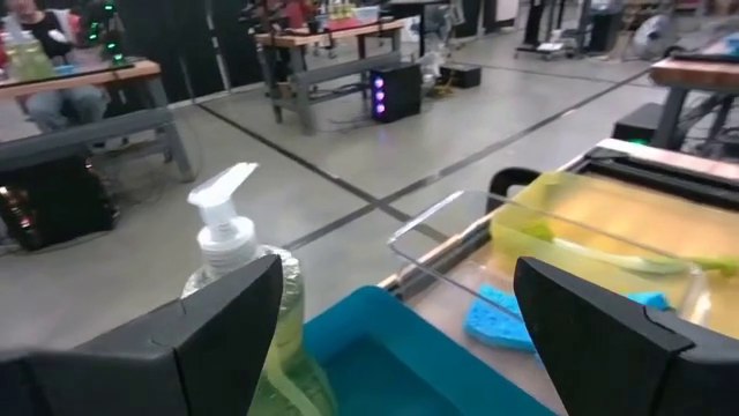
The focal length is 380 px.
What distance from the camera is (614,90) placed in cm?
397.2

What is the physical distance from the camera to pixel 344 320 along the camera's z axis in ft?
1.263

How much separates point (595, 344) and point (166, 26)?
16.535 feet

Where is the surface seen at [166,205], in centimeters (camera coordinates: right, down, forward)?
(-144.5, -4.0, 262.1)

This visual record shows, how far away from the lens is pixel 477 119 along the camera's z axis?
3571 mm

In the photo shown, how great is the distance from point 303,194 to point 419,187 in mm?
805

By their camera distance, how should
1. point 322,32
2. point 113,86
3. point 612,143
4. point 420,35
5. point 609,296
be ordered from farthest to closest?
point 420,35 > point 322,32 > point 113,86 > point 612,143 > point 609,296

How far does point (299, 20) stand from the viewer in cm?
329.5

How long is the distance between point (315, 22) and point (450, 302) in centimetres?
332.9

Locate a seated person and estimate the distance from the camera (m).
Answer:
(52,43), 2.188 m

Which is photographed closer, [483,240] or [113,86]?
[483,240]

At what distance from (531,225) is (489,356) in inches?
8.25

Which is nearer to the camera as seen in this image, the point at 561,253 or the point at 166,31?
the point at 561,253

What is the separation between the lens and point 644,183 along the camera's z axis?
646mm

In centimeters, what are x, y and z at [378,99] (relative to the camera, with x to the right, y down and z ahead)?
(6.1, -106.4, 358.9)

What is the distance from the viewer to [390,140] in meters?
3.319

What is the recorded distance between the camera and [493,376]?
0.983ft

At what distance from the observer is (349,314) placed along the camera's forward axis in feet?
1.266
